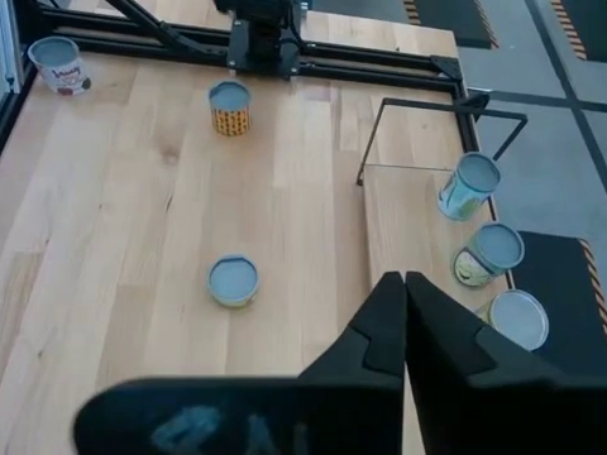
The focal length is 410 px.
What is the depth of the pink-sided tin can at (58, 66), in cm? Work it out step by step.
Actual span ≈ 5.8 cm
Opposite edges: (41, 73), (80, 58)
Apparent span = √((80 − 41)² + (73 − 58)²) = 42 px
Distance = focal length × actual span ÷ apparent span = 410 × 5.8 ÷ 42 = 56.6 cm
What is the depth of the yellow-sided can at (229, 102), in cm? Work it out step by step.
Actual span ≈ 8.4 cm
Opposite edges: (229, 81), (229, 135)
Apparent span = 135 − 81 = 54 px
Distance = focal length × actual span ÷ apparent span = 410 × 8.4 ÷ 54 = 63.8 cm
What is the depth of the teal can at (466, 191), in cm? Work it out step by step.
Actual span ≈ 10.1 cm
Opposite edges: (451, 217), (488, 157)
Apparent span = √((488 − 451)² + (217 − 157)²) = 70 px
Distance = focal length × actual span ÷ apparent span = 410 × 10.1 ÷ 70 = 59.2 cm
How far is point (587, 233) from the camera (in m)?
1.847
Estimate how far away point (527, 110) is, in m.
2.172
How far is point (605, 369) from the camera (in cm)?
151.1
